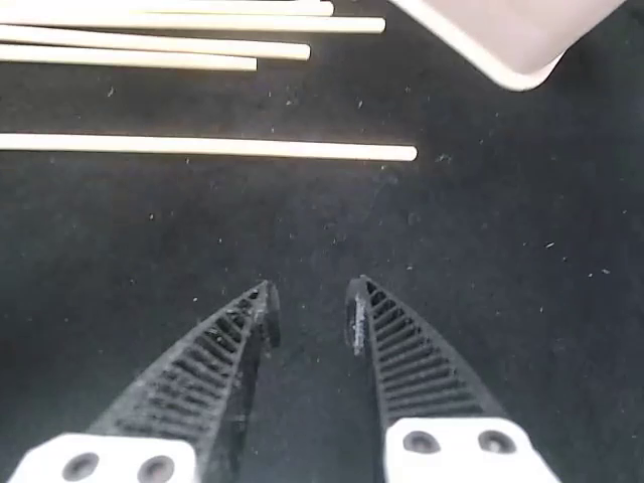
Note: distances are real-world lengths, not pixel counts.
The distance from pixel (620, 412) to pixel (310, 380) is 12.9 cm.
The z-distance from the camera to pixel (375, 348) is 10.2 cm.
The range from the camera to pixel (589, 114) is 21.3 cm.
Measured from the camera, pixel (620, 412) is 18.7 cm away.
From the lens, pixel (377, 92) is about 20.3 cm away.
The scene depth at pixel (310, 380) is 17.7 cm.
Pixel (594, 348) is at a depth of 19.1 cm.
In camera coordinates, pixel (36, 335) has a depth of 16.9 cm.
